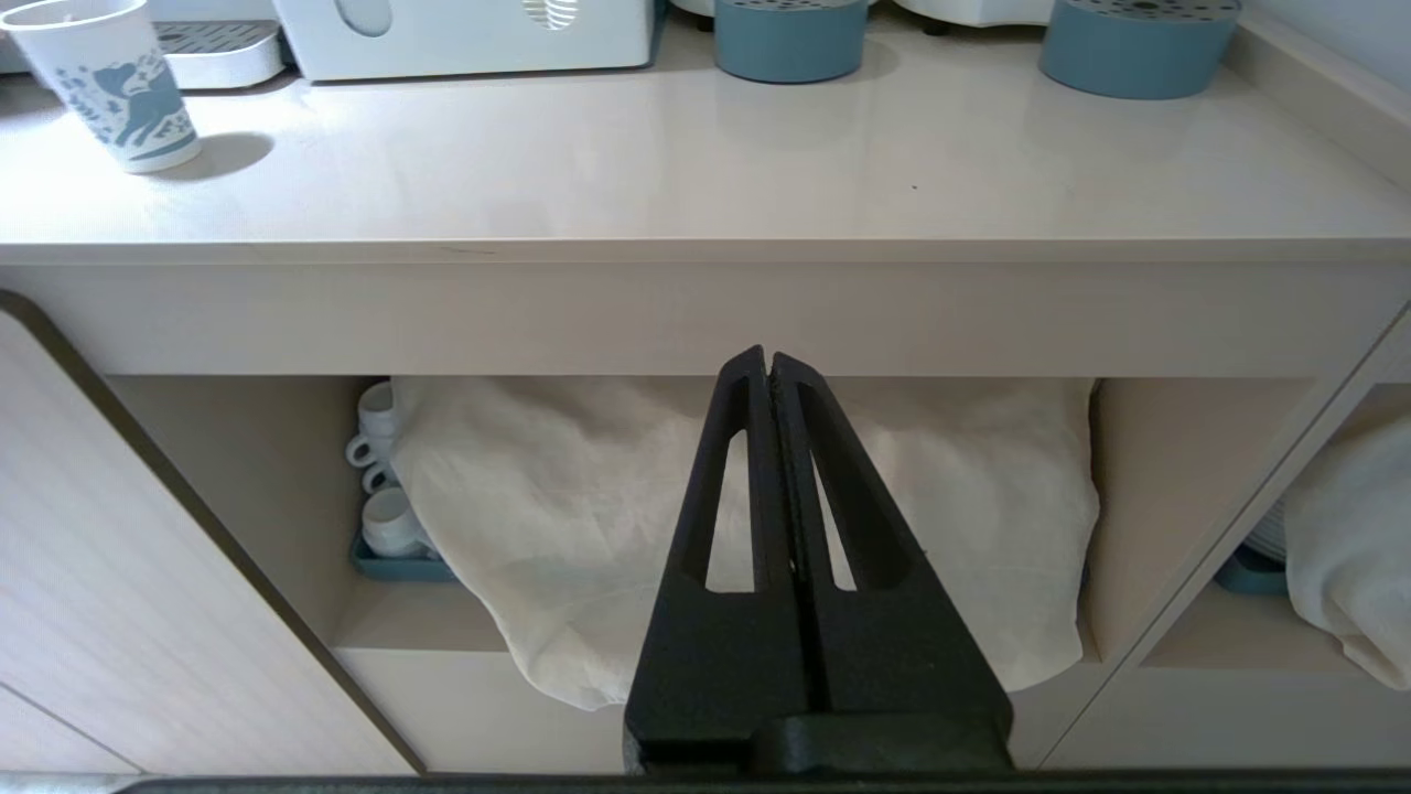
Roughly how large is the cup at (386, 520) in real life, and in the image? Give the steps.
Physical size ~ 7.7 cm
Edges: (373, 494), (406, 557)
Apparent size = sqrt((406 - 373)**2 + (557 - 494)**2) = 71 px
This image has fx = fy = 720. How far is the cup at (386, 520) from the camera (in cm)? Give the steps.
Depth = focal length * physical size / apparent size = 720 * 7.7 / 71 = 78.1 cm
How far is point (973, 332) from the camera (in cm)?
42.3
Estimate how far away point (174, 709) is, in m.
0.841
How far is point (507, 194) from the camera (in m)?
0.430
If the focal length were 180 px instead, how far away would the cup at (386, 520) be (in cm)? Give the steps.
Depth = focal length * physical size / apparent size = 180 * 7.7 / 71 = 19.5 cm
